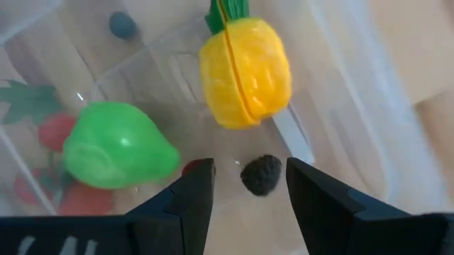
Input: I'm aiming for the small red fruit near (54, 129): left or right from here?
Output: left
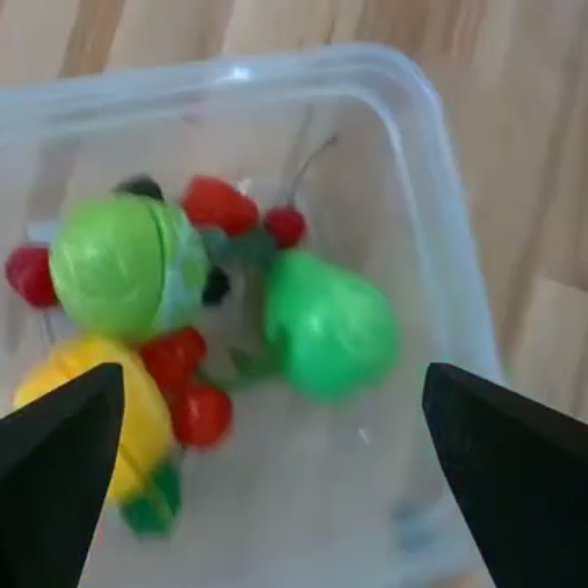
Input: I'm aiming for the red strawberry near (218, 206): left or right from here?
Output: left
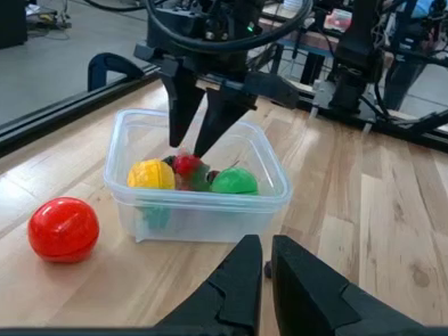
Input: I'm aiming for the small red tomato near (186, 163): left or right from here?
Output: left
